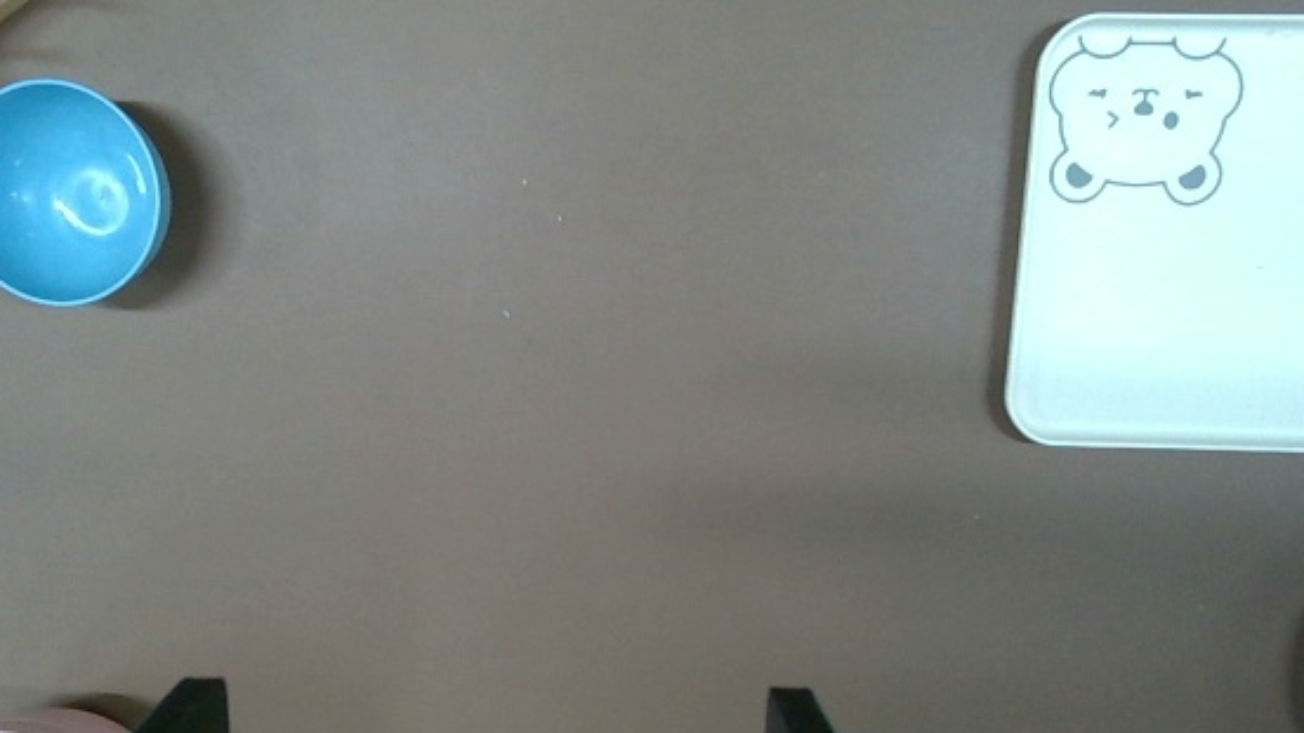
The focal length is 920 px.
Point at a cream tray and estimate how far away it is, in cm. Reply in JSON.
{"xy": [1163, 288], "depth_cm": 57.8}
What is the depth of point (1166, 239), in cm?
57.3
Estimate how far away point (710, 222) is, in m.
0.589
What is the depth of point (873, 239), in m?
0.585
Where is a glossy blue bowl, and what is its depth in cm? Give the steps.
Position in the image: (57, 192)
Opposite edges: (57, 81), (57, 305)
Size in the image = 305 - 81 = 224 px
Real size ≈ 13.6 cm
Distance = focal length · real size / size in the image = 920 · 13.6 / 224 = 55.9 cm
